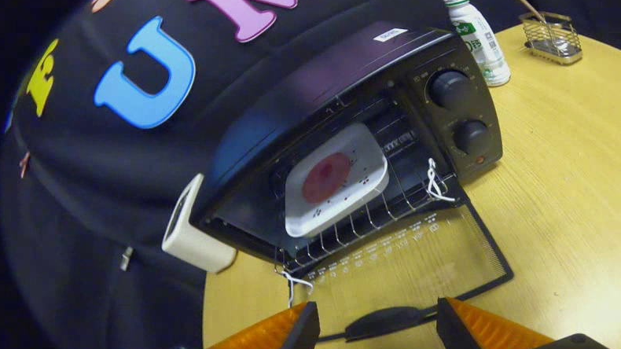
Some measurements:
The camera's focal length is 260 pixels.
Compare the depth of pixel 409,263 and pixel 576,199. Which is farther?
Pixel 409,263.
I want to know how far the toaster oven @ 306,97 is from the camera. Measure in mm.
225 mm.
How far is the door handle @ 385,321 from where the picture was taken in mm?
221 mm.
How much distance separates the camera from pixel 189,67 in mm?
580 mm.
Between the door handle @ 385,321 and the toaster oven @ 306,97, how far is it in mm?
269 mm.
